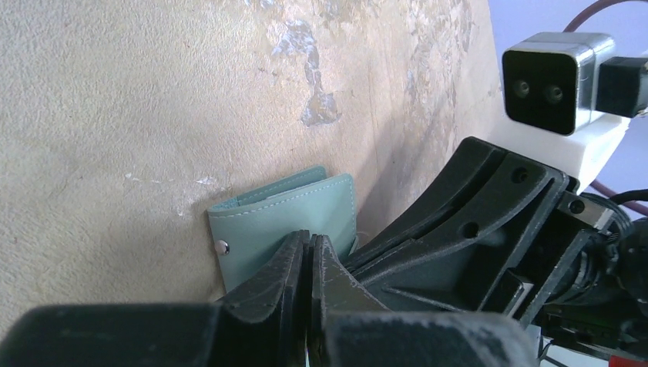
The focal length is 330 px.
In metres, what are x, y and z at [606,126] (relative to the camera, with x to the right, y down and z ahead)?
(0.134, -0.027, 0.154)

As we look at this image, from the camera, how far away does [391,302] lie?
15.2 cm

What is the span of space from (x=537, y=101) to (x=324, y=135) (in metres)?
0.112

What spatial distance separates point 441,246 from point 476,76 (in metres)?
0.322

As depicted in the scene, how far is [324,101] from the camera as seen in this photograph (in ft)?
0.626

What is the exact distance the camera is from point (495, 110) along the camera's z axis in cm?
46.0

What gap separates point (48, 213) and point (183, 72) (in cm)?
6.6

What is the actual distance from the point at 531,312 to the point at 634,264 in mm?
69

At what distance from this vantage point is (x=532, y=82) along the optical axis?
0.541 ft

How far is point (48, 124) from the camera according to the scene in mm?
98

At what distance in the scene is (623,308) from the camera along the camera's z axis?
0.205 meters

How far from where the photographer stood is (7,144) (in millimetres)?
92

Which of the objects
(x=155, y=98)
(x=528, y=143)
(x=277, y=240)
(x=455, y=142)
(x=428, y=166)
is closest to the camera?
(x=155, y=98)

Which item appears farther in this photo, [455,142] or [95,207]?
[455,142]

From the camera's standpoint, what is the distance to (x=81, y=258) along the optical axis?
10.6 cm

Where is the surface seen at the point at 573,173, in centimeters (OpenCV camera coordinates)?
(11.7, -0.5, 15.3)

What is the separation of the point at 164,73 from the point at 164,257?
69mm

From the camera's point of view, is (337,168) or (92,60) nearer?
(92,60)

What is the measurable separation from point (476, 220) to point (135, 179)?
14.0cm

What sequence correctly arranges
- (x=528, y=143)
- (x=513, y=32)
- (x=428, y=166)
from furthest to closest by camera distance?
(x=513, y=32) → (x=428, y=166) → (x=528, y=143)

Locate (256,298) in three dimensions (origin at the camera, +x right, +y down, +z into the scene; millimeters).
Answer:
(-16, 27, 77)

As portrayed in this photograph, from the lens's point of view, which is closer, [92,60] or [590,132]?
[92,60]

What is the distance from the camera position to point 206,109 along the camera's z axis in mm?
137
